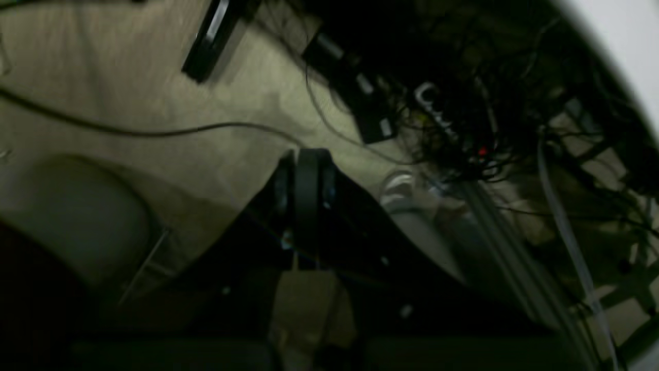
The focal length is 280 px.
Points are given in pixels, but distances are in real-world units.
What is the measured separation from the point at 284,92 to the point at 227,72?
0.169 metres

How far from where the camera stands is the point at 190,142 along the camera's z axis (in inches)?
36.78

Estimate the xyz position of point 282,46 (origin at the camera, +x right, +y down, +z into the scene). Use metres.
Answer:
(-0.125, -0.371, 0.748)

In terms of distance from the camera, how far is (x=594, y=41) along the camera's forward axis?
0.099m

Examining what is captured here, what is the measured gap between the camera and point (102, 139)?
0.975 meters

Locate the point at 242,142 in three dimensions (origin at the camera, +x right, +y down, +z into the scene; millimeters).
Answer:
(-280, -141, 914)

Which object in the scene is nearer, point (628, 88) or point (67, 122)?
point (628, 88)

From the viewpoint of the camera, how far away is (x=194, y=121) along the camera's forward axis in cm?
89.5

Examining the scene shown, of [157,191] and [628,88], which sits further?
[157,191]

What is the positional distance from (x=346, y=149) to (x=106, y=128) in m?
0.817

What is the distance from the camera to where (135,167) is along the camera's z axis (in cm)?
101.1

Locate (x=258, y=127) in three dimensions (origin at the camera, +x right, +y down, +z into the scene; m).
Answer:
(-0.222, -0.184, 0.880)

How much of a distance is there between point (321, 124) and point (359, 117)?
0.443 ft

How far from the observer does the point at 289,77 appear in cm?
79.0

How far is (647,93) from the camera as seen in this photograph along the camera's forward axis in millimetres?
106

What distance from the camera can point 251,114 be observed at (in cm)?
86.1

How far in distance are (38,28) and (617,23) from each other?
1.221m

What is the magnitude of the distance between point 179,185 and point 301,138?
19.75 inches

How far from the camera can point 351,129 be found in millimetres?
852

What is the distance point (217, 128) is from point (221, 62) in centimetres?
20.5
